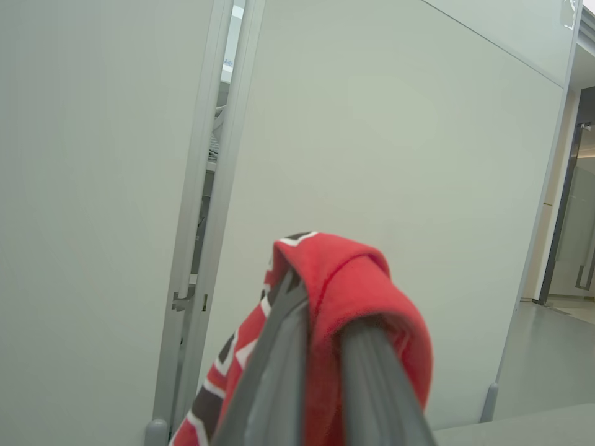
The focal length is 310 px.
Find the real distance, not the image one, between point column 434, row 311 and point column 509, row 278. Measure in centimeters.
They're about 31.6 cm apart.
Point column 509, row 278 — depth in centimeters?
The camera is 91.5 cm from point column 509, row 278.
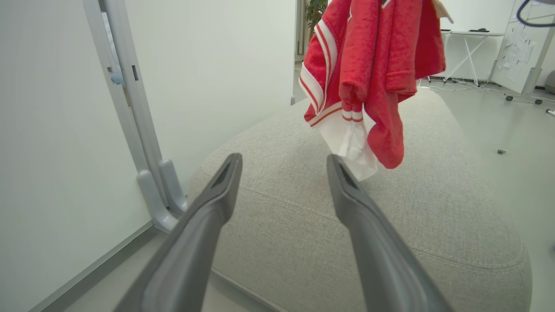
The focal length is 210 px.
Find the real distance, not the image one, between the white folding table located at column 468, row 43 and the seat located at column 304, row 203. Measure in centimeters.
They're about 390.7 cm apart.
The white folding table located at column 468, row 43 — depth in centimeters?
The camera is 280.9 cm from the white folding table located at column 468, row 43.
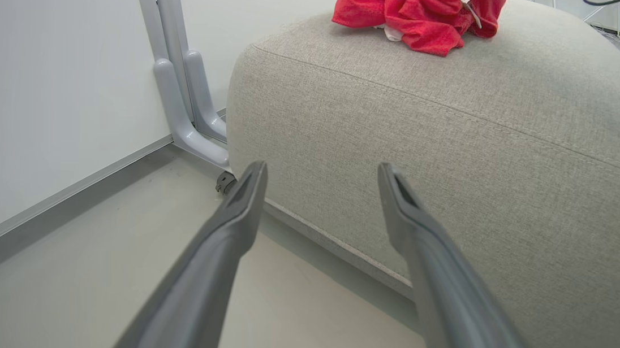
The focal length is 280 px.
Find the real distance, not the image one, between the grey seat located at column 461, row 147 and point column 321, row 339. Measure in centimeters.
They're about 31.7 cm apart.
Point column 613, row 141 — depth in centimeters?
The camera is 20.4 cm from point column 613, row 141.
